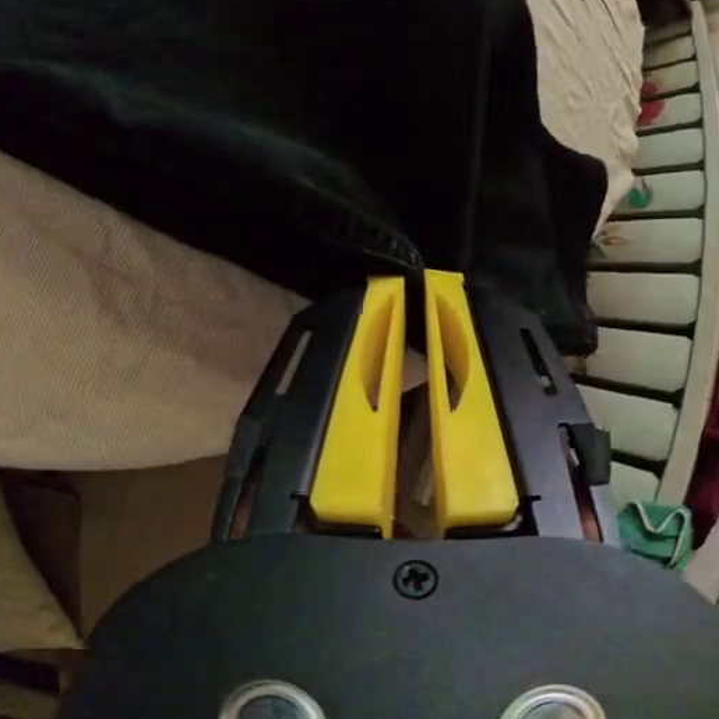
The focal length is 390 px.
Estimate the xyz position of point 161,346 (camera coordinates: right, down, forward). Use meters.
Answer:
(-0.097, -0.003, 0.180)

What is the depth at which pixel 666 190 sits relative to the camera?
2.195 ft

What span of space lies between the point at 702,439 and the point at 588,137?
566 mm

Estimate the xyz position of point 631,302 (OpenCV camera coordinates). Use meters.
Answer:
(0.582, -0.102, 0.704)

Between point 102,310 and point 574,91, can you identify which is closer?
point 102,310

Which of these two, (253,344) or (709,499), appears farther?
(709,499)

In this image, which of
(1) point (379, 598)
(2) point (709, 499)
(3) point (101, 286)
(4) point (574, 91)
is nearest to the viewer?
(1) point (379, 598)

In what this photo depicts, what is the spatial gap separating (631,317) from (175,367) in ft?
2.763

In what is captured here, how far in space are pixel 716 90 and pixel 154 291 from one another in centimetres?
125.0

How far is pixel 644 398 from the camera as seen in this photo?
0.640m

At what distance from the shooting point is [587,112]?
33.6 centimetres

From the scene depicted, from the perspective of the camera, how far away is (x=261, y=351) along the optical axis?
0.207 meters

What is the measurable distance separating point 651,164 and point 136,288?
1.082m

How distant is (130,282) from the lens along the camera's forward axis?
0.165 meters

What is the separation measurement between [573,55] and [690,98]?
76.2cm

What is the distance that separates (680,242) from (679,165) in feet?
0.722

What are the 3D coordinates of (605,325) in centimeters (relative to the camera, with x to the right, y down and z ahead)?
(53.2, -5.5, 74.5)

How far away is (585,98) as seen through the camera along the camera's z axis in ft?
1.087

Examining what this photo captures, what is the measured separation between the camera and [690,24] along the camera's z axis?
0.599 m

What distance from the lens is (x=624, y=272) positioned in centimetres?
73.2

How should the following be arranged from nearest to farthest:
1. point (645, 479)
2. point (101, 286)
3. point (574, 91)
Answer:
1. point (101, 286)
2. point (574, 91)
3. point (645, 479)

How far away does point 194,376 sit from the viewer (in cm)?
19.3

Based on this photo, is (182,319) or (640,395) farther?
(640,395)
